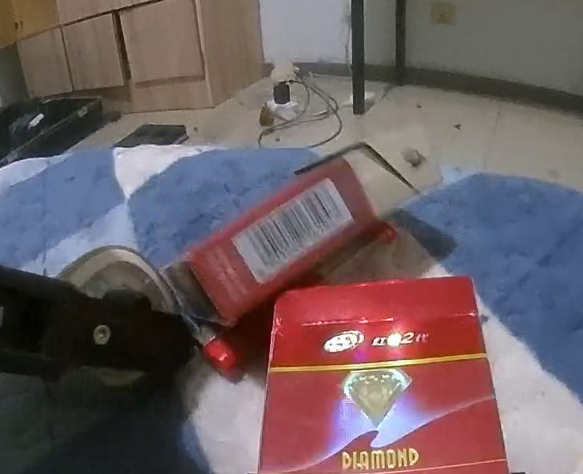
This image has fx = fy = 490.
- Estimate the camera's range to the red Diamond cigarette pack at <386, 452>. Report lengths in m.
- about 0.10 m
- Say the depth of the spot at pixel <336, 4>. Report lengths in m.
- about 1.88 m
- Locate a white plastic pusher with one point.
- white plastic pusher not visible
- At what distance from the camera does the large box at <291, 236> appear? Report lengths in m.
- about 0.15 m
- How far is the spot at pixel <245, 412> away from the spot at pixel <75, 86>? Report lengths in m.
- about 2.35 m
